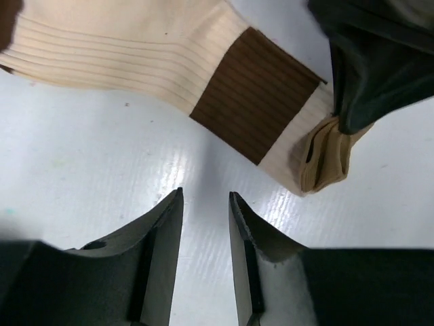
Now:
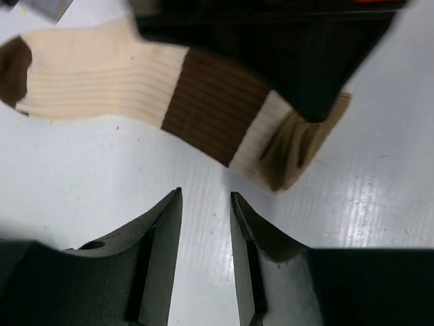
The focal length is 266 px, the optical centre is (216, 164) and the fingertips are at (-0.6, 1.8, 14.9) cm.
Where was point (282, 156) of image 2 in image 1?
[317, 161]
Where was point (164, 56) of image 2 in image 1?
[206, 40]
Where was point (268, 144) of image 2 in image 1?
[309, 148]
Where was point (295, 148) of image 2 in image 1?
[337, 155]
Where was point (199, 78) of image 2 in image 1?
[240, 72]
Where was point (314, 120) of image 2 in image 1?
[347, 133]
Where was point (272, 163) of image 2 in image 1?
[312, 166]
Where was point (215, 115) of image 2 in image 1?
[252, 111]
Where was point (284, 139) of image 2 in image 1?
[318, 145]
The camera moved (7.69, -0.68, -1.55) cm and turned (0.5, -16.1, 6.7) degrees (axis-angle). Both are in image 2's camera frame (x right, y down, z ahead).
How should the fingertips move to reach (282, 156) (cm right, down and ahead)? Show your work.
Same point in image 1: (317, 161)
Lens distortion: small
Without the rotation = (317, 161) rotated by (-0.5, 16.1, -6.7) degrees = (414, 144)
Disparity in x = 414 - 282 = 132 px
Pixels from centre = 414 - 216 = 198 px
Depth = (focal length · move right - pixels from centre · move ahead) / disparity = (266 · 7.69 - 198 · (-1.55)) / 132 = (2045.54 - (-306.9)) / 132 = 2352.44 / 132 = 17.8 cm
Right of the camera = (x - centre x) · depth / focal length = (282 - 216) · 17.8 / 266 = 4.4 cm
Down from the camera = (y - centre y) · depth / focal length = (156 - 164) · 17.8 / 266 = -0.5 cm
From the fingertips = (right, down, depth) - fingertips = (4.4, -0.5, 17.8) - (-0.6, 1.8, 14.9) = (5.0, -2.3, 2.9) cm
Between the fingers? no
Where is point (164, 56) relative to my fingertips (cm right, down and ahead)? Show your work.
Same point in image 1: (206, 40)
Lens distortion: small
Without the rotation = (206, 40) rotated by (-0.5, 16.1, -6.7) degrees = (267, 38)
Disparity in x = 267 - 164 = 103 px
Pixels from centre = 267 - 216 = 51 px
Depth = (focal length · move right - pixels from centre · move ahead) / disparity = (266 · 7.69 - 51 · (-1.55)) / 103 = (2045.54 - (-79.05)) / 103 = 2124.59 / 103 = 20.6 cm
Right of the camera = (x - centre x) · depth / focal length = (164 - 216) · 20.6 / 266 = -4.0 cm
Down from the camera = (y - centre y) · depth / focal length = (56 - 164) · 20.6 / 266 = -8.4 cm
From the fingertips = (right, down, depth) - fingertips = (-4.0, -8.4, 20.6) - (-0.6, 1.8, 14.9) = (-3.4, -10.2, 5.7) cm
Between the fingers? no
